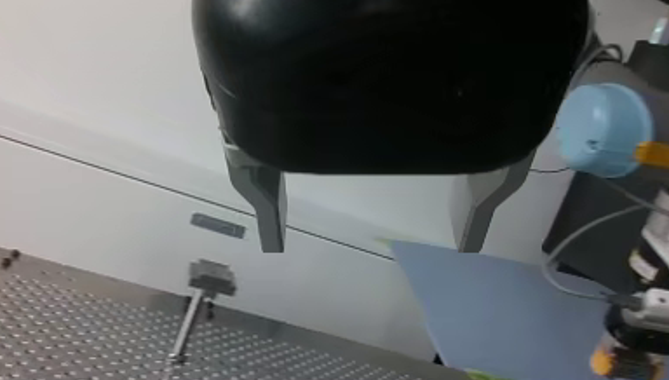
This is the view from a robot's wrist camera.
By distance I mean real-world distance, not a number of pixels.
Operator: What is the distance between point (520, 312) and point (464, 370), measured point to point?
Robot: Around 31.5 centimetres.
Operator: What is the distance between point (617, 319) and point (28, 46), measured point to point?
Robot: Around 123.8 centimetres.
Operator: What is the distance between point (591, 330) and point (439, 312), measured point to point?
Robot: Around 32.9 centimetres.
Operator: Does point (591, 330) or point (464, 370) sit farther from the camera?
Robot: Point (591, 330) is further.
